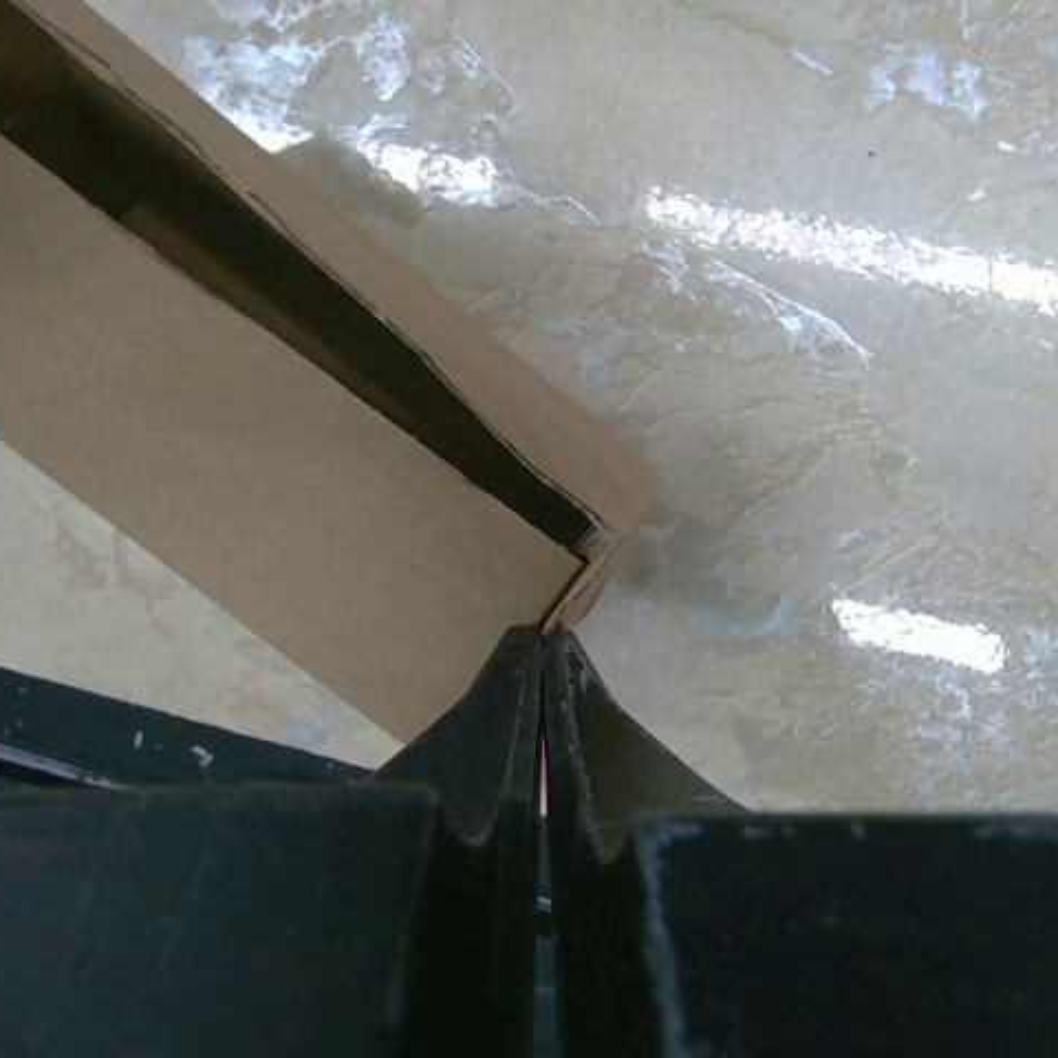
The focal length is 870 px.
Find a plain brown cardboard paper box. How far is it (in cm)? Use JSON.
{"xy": [380, 552], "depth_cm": 16.3}
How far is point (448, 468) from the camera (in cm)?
16.1
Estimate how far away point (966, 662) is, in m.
0.243
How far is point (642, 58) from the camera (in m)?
0.227
